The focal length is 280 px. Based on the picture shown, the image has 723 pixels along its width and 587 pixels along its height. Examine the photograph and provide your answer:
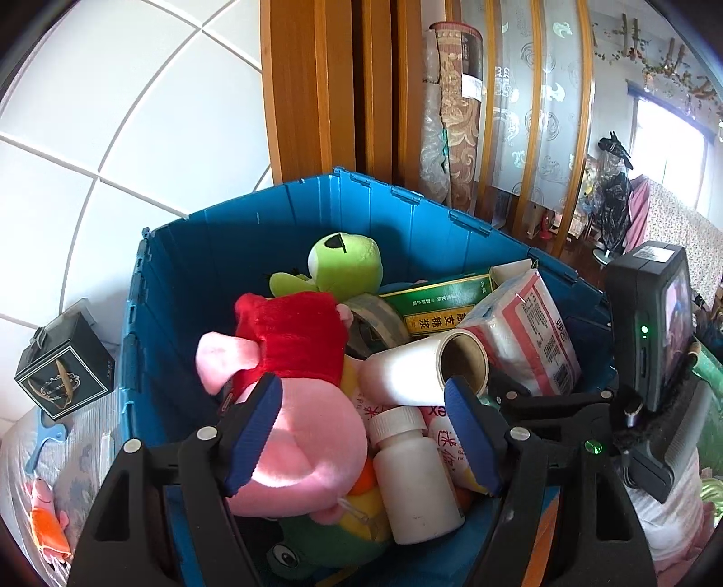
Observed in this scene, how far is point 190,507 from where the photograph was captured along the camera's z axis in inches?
1.62

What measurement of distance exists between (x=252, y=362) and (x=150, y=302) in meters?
0.176

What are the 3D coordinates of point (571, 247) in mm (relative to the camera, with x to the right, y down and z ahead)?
(2534, -682, 2561)

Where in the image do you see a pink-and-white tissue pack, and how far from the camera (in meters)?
(529, 334), 0.176 meters

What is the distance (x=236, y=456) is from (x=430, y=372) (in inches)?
4.49

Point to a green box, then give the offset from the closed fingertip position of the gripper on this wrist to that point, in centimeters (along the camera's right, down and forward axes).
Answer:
(443, 303), offset (8.7, -3.6, 14.9)

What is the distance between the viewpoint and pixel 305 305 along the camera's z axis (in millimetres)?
218

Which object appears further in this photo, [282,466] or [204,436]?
[282,466]

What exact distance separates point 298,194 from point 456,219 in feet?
1.040

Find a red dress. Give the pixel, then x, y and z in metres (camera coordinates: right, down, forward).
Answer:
(298, 336), at (-0.042, 0.022, 0.189)

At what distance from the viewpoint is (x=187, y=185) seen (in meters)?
0.531

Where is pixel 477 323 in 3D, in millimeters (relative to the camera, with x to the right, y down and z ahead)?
(83, 14, 183)

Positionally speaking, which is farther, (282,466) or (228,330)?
(228,330)

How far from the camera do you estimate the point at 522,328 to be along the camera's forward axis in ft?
0.574

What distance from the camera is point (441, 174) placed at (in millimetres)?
826

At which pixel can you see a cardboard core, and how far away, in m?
(420, 370), 0.159 m

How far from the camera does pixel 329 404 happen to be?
156mm

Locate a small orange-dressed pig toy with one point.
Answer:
(45, 519)

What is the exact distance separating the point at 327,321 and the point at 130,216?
605 mm

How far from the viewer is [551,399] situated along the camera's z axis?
125 mm

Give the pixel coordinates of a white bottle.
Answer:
(416,474)

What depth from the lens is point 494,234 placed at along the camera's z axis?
28.7 centimetres

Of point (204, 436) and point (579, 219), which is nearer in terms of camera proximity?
point (204, 436)
